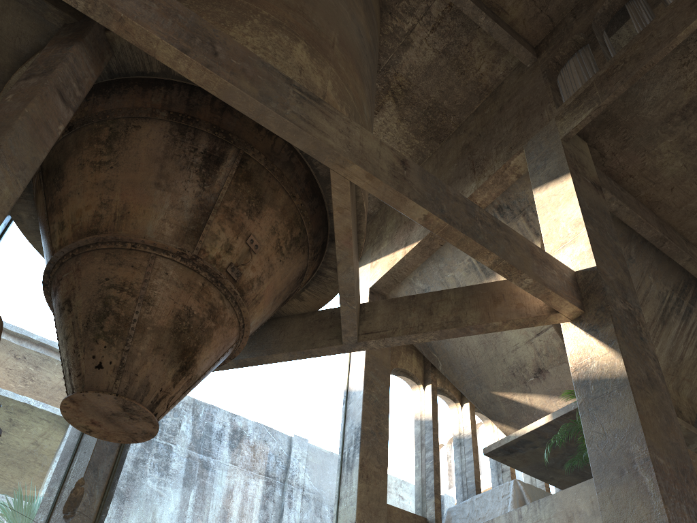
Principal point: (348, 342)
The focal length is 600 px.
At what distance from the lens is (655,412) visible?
19.0 feet

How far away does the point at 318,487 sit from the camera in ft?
178

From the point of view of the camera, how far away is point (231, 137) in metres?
5.61

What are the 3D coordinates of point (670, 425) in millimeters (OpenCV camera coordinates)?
(3128, 812, 5819)

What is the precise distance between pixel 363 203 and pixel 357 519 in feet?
15.5

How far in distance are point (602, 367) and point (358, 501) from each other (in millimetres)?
4343

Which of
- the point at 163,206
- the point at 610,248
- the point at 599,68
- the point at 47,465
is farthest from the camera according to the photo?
the point at 47,465

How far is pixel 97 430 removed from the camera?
530 centimetres

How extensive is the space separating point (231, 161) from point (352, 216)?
4.16ft

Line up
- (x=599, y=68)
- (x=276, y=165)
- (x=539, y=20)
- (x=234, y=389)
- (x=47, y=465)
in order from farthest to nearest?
1. (x=47, y=465)
2. (x=234, y=389)
3. (x=539, y=20)
4. (x=599, y=68)
5. (x=276, y=165)

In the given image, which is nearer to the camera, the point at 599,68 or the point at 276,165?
the point at 276,165

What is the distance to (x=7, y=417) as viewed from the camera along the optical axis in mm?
39230

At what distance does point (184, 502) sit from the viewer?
47286mm

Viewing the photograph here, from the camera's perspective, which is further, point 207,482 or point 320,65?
point 207,482

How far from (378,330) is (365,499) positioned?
122 inches

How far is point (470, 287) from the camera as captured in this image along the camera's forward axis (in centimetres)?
734

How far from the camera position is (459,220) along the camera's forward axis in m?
6.00

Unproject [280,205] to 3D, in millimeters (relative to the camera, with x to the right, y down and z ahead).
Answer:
(-680, -1362, 5945)

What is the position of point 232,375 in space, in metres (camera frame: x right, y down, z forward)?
(-5.13, 1.47, 26.47)

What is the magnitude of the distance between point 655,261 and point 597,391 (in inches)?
223

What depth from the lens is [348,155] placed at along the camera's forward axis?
5381 mm

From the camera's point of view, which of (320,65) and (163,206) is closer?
(163,206)

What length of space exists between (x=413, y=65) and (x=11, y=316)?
15431mm
